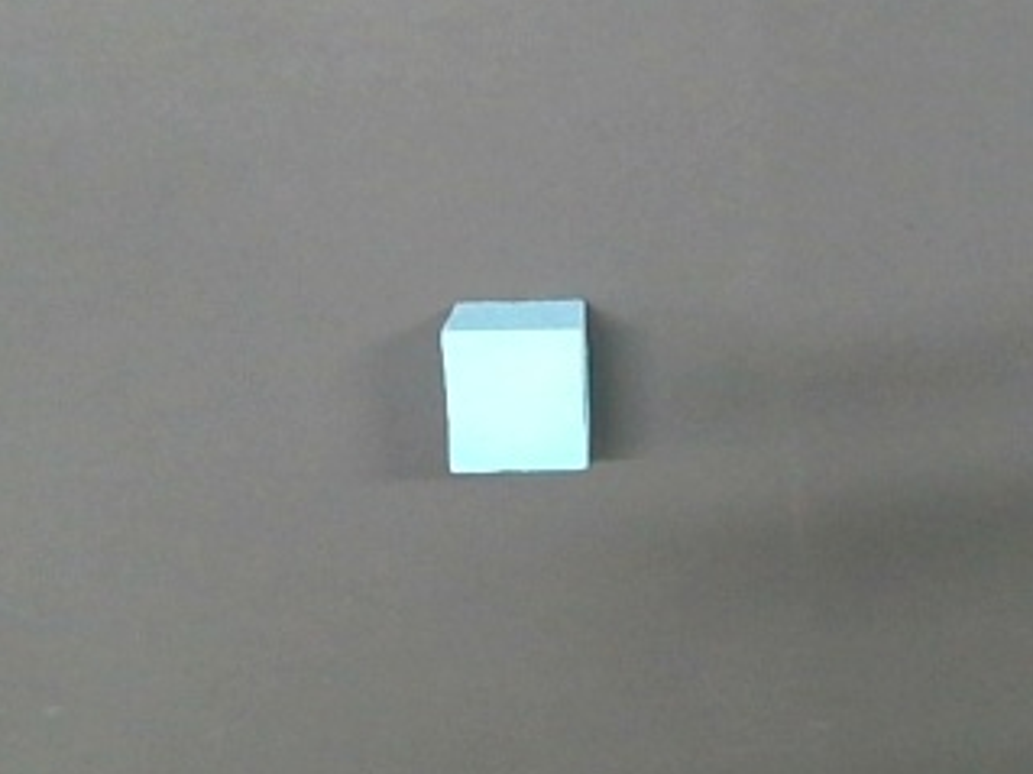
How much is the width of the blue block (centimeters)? 5.9
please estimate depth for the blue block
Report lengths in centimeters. 51.7
